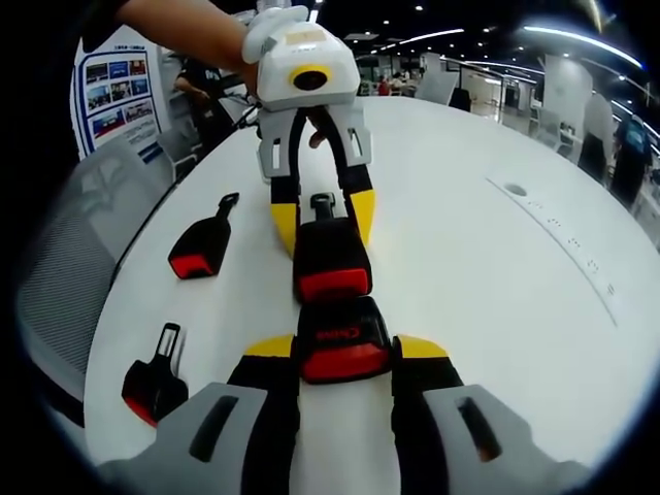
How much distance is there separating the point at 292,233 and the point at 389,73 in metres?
6.540

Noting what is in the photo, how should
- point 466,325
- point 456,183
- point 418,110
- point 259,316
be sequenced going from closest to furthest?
point 466,325
point 259,316
point 456,183
point 418,110

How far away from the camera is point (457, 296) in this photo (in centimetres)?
13.8

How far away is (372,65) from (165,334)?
22.073ft

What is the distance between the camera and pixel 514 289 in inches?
5.17

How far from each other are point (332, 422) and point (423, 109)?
3.635ft

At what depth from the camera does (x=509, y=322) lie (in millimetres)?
112

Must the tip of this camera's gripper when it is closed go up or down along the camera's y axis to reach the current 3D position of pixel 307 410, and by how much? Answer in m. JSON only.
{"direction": "down", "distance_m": 0.031}

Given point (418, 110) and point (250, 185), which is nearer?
point (250, 185)

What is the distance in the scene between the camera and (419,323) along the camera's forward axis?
0.128m

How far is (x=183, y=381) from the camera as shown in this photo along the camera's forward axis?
0.101 meters

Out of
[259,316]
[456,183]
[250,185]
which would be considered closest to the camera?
[259,316]

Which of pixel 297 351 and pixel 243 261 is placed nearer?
pixel 297 351

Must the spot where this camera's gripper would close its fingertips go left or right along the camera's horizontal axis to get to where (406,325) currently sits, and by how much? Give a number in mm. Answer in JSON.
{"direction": "right", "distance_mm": 41}

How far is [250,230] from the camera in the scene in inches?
8.85

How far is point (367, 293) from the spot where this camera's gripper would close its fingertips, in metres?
0.035

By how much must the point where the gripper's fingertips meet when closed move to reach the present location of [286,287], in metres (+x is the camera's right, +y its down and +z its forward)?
(-0.042, -0.028, 0.037)

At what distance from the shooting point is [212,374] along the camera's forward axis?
0.108 m

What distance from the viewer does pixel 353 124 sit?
0.544 feet

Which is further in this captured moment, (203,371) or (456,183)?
(456,183)

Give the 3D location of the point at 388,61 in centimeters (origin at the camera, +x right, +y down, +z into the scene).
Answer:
(145.2, -507.2, 439.7)

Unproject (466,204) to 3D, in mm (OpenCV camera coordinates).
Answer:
(155, -45, 224)

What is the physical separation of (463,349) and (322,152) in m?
0.391

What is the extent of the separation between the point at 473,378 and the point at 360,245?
0.383 ft

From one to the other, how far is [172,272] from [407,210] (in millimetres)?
263

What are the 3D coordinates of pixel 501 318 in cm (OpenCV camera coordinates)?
(11.9, 5.4, 11.6)

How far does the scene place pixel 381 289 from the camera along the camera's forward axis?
0.153 m
